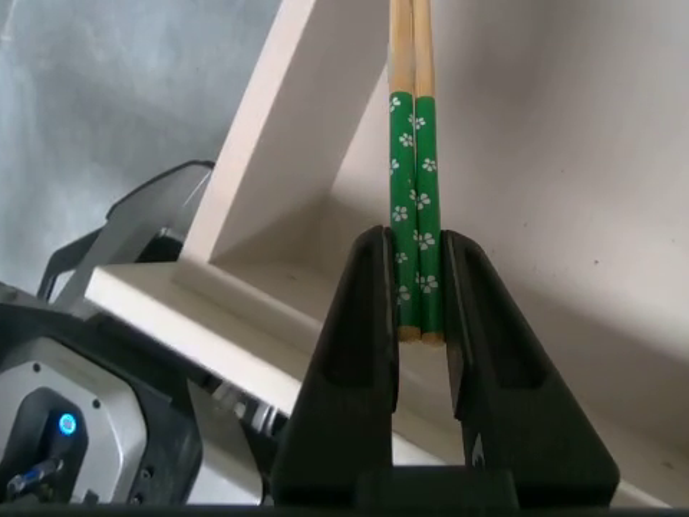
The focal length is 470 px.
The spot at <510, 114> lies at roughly 349mm from the camera.
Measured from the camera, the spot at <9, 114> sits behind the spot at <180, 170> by 241mm.
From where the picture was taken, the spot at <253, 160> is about 278mm away.
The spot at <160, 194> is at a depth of 668mm.
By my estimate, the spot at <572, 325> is 345mm from the camera.
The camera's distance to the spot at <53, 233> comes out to 996mm.
